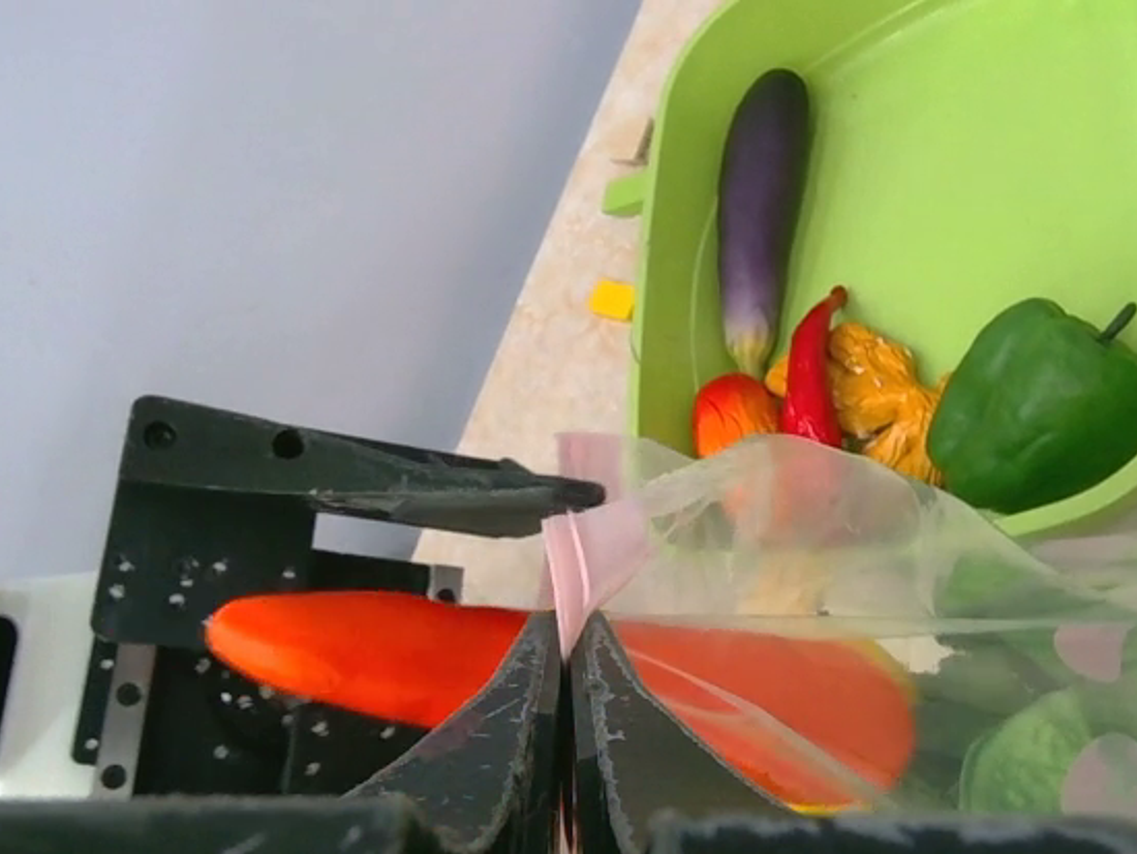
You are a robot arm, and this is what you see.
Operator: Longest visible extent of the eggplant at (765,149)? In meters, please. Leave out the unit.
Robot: 0.181
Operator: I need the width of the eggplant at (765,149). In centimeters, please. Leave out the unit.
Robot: 4.7
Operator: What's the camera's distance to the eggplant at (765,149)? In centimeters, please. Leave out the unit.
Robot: 53.2
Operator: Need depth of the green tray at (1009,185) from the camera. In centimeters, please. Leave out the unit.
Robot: 45.2
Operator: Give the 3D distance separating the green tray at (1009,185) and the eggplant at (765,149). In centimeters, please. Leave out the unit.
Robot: 14.4
